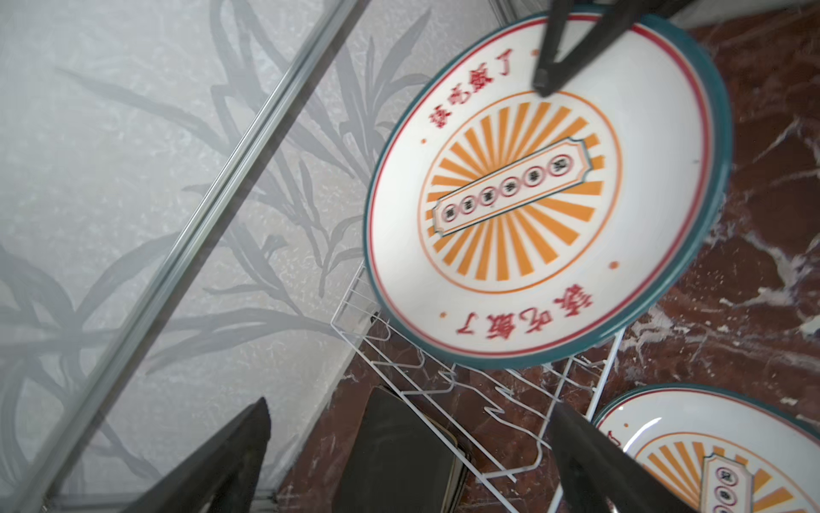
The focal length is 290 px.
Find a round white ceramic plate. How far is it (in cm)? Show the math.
Position in the image: (542, 207)
Endpoints: (369, 192), (721, 192)
Size in pixels = 721 - 369 = 352 px
Real size ≈ 19.7 cm
Depth = focal length * real size / size in pixels = 290 * 19.7 / 352 = 16.2 cm
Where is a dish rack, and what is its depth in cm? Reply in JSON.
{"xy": [513, 398], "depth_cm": 40.7}
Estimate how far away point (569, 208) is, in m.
0.154
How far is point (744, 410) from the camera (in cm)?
25.8
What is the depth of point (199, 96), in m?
0.440
